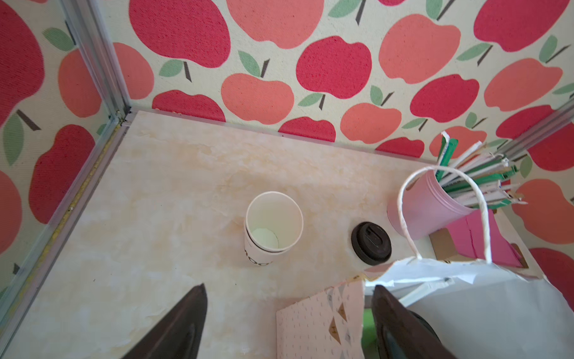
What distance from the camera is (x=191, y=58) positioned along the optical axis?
44.8cm

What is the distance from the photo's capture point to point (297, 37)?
422mm

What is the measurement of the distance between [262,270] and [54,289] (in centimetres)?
29.8

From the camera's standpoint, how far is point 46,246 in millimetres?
369

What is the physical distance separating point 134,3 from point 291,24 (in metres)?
0.283

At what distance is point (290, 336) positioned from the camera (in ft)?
0.910

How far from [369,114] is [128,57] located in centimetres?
57.7

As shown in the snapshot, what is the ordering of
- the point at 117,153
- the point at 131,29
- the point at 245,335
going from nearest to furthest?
the point at 245,335 < the point at 131,29 < the point at 117,153

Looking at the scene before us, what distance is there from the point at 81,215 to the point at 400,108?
0.726 meters

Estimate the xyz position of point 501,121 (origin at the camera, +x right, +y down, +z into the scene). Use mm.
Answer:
(645, -164, 627)

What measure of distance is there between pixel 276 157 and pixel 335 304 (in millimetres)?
415

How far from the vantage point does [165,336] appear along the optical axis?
6.8cm

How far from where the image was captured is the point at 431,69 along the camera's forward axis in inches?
19.25

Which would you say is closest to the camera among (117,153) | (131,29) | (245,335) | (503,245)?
(245,335)

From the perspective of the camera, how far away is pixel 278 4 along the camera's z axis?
1.252 ft

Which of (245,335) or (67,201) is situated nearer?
(245,335)

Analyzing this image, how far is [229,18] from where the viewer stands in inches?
15.61

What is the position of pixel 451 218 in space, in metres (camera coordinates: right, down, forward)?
(0.334, 0.073, 0.431)

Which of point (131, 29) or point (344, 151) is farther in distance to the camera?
point (344, 151)

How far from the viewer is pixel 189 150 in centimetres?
49.6

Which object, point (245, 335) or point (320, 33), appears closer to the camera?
point (245, 335)

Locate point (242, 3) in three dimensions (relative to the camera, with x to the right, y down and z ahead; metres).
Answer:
(-0.081, -0.300, 0.381)

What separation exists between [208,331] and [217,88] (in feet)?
1.481
